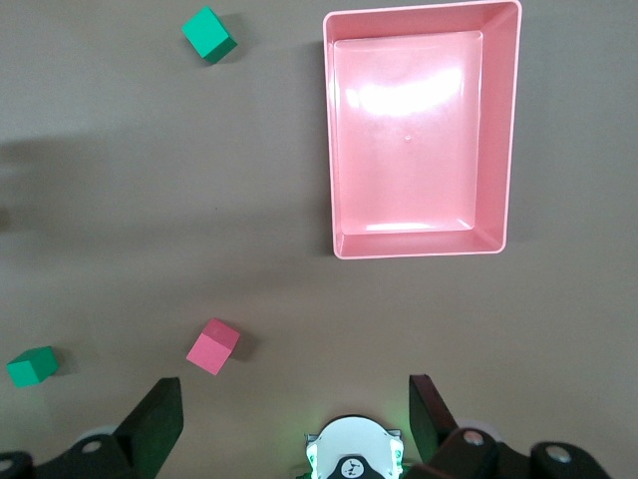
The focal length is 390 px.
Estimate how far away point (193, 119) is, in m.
0.610
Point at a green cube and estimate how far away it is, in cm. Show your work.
Position in the image: (204, 30)
Edges: (194, 46), (222, 25)
Size in the image = sqrt((222 - 194)^2 + (46 - 25)^2) = 35 px
Actual size: about 4.9 cm
Distance = focal length * actual size / size in the image = 390 * 4.9 / 35 = 54.6 cm
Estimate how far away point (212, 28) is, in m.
0.529
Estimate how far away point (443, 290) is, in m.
0.665
